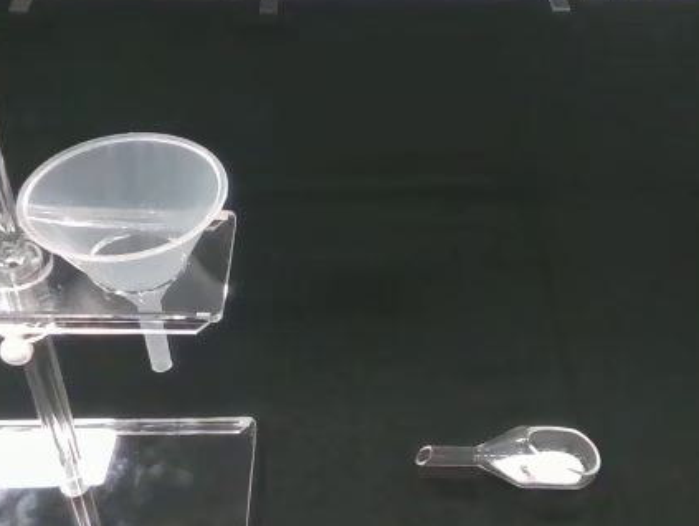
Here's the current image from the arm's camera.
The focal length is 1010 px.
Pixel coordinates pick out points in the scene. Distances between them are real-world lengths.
direct distance the point at (61, 230)–the point at (450, 159) = 0.424 m.
farthest of the point at (671, 493) and the point at (61, 230) = The point at (671, 493).
d(the point at (671, 493), the point at (678, 210)) = 0.265 m.
the point at (450, 159) range from camera = 0.819 m.
